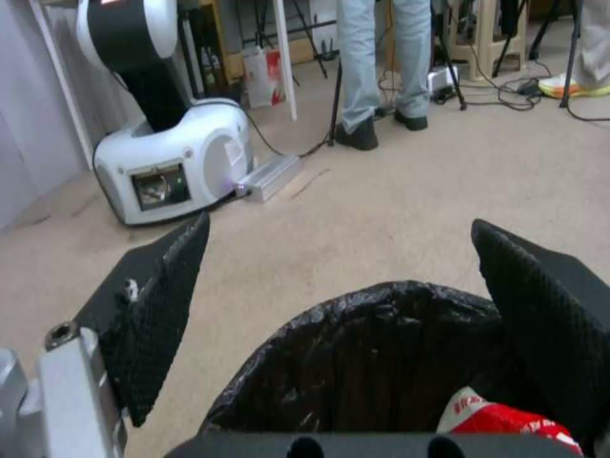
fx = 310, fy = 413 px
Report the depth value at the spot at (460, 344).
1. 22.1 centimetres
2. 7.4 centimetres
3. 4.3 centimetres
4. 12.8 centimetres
1.
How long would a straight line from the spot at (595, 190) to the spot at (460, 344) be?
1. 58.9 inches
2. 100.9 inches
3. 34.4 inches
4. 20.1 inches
3.
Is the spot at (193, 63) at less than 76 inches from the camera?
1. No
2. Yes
1.
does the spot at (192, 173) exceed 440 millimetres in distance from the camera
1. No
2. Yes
2.
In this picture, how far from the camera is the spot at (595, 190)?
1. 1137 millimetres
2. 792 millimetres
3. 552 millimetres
2.
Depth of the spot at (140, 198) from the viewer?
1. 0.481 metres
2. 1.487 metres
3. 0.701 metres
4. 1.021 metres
4.
